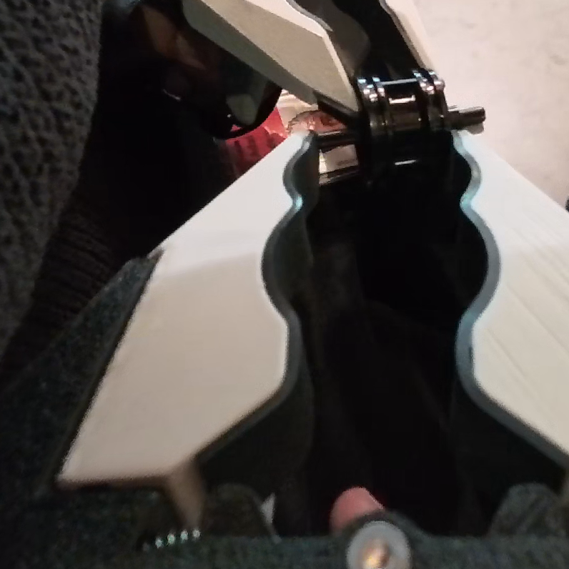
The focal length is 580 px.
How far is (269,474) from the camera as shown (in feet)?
0.252

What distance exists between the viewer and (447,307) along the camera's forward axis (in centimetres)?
13.6

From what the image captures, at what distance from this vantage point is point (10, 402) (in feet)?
0.267

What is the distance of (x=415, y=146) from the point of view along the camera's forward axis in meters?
0.137

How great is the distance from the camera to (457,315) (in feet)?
0.441

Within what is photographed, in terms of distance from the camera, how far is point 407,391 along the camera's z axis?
0.131 meters

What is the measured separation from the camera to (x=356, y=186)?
0.483 ft

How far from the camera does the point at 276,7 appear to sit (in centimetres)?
14.9

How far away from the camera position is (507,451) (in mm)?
70
